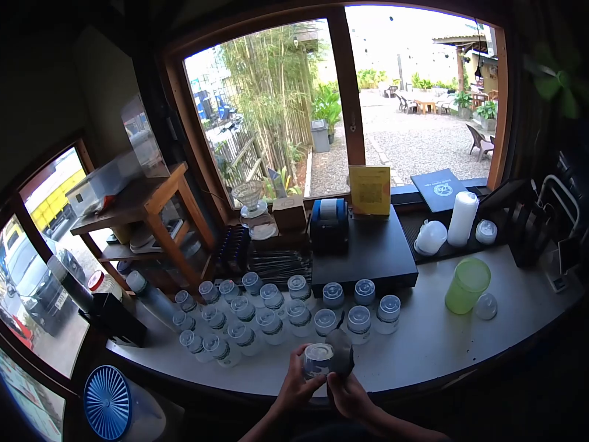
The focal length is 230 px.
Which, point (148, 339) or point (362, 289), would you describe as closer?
point (362, 289)

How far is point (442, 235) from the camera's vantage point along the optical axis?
0.674 metres

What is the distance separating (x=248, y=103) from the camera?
2.877 metres

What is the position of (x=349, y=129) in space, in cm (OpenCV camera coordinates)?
(21.3, -35.9, 82.2)

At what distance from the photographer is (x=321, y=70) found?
581.5cm

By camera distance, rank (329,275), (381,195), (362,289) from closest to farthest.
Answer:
(362,289) → (329,275) → (381,195)

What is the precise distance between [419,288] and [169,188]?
915 millimetres

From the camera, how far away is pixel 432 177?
996mm

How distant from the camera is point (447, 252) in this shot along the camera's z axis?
0.742m

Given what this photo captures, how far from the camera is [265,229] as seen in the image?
2.926 feet

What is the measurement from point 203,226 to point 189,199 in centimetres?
13.4

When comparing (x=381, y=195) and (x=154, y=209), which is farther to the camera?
(x=381, y=195)

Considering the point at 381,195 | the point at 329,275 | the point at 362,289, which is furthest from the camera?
the point at 381,195

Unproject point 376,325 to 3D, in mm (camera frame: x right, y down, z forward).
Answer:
(238, 315, 592)

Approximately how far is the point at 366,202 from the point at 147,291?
33.53 inches

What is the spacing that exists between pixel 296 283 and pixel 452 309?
518mm

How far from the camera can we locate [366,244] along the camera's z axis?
2.664 feet

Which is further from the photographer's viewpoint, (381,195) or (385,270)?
(381,195)

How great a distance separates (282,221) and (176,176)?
1.446ft

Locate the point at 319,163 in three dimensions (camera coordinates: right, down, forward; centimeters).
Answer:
(45.8, -106.0, 409.1)

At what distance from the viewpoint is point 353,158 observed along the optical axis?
0.894m

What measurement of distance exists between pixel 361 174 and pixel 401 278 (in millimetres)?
387

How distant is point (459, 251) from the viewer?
733mm
